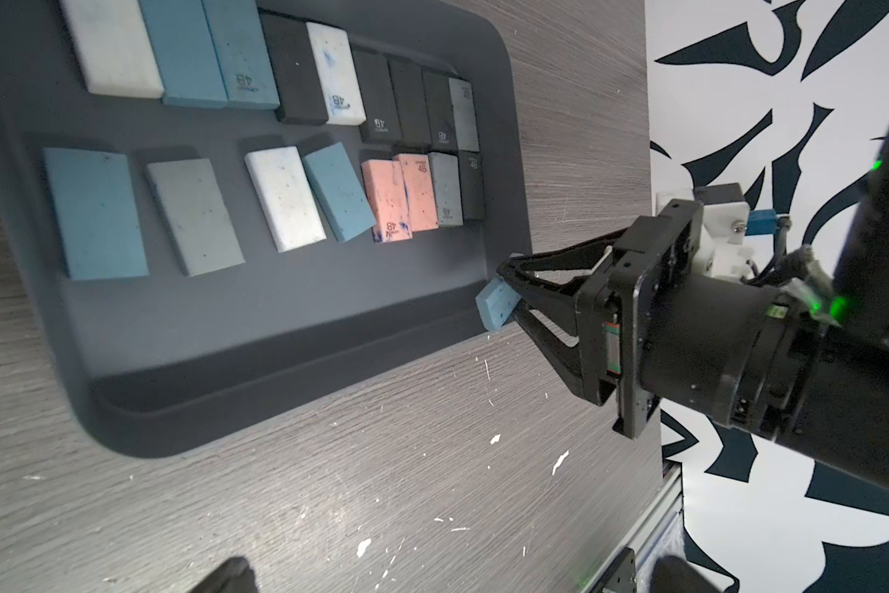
If a scanner read the photo column by column starting from the left, which would it reach first: the blue eraser seen at (91,189) or the pink eraser seen at (382,171)?
Answer: The blue eraser.
If the blue eraser seen at (91,189) tows the pink eraser seen at (382,171) behind it, which way is the pair heading in the image, right or left?
Answer: Left.
